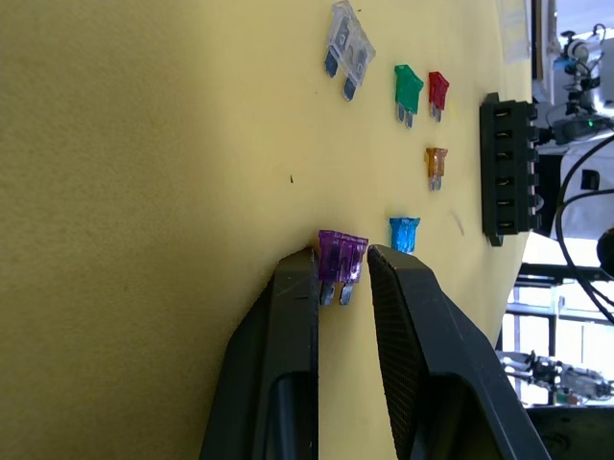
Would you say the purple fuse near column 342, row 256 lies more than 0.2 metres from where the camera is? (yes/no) no
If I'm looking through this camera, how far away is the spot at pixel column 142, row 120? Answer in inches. 2.4 inches
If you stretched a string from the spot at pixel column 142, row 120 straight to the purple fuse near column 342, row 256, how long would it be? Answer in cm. 5.7 centimetres
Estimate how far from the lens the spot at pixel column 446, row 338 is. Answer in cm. 6.1 centimetres
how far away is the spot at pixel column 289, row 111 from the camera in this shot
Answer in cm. 8.8 centimetres
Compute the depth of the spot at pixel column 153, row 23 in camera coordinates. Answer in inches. 2.4 inches
